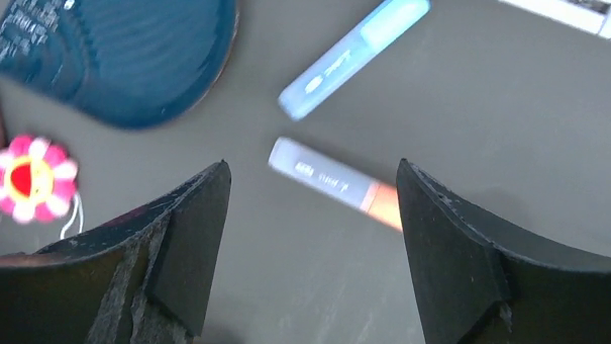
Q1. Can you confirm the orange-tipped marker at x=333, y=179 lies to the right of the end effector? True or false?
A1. True.

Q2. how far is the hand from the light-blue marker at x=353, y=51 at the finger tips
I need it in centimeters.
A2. 13.0 cm.

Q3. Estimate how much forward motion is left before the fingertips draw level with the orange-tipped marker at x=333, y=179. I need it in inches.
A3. 2.4 in.

